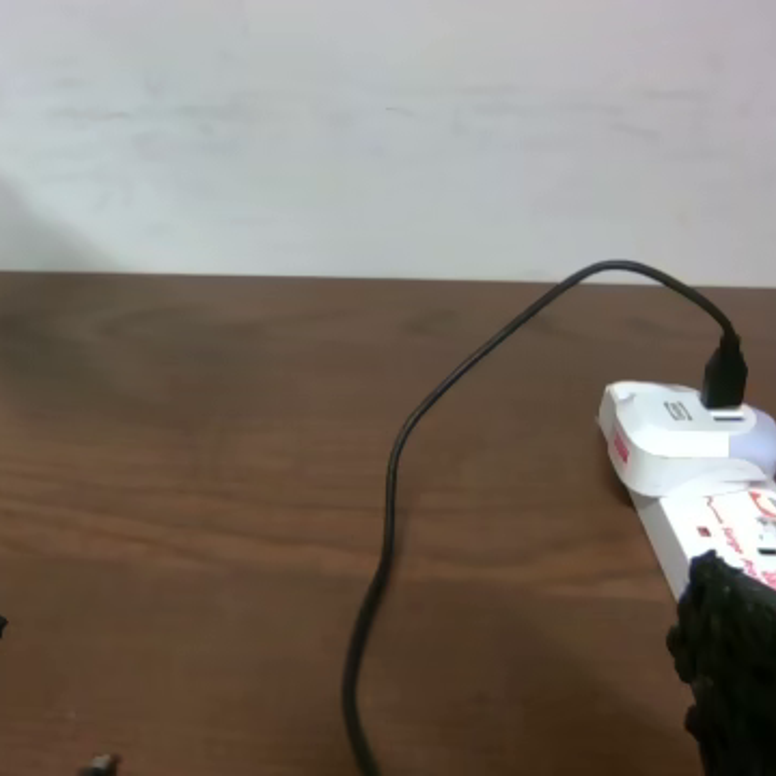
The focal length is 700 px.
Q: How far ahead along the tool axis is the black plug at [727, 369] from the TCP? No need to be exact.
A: 0.23 metres ahead.
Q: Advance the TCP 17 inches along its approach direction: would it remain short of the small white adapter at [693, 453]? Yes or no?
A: No.
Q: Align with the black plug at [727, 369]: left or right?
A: The answer is right.
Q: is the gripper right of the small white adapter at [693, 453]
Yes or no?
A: No.
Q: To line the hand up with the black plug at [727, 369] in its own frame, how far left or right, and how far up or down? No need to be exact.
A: To line the gripper up with the black plug at [727, 369] in its own frame, it should move 0.19 metres to the right and 0.06 metres down.
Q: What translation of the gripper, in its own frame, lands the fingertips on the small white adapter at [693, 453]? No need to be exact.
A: It's 0.17 metres to the right, 0.09 metres down and 0.20 metres forward in the gripper's frame.
